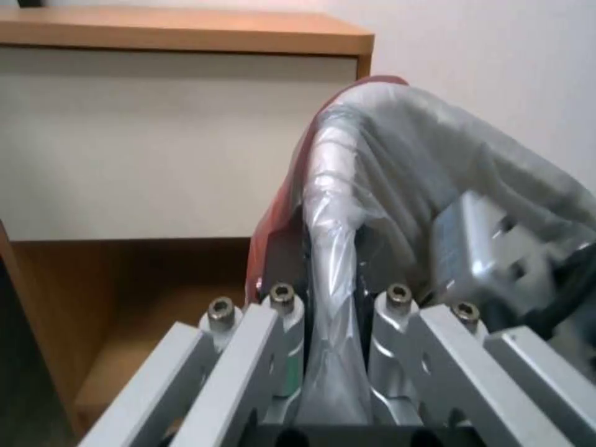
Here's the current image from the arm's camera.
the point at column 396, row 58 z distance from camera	0.578 m
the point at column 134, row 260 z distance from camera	0.625 m
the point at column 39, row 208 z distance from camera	0.298 m
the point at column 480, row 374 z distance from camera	0.067 m
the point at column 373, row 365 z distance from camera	0.098 m
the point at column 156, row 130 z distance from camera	0.274 m
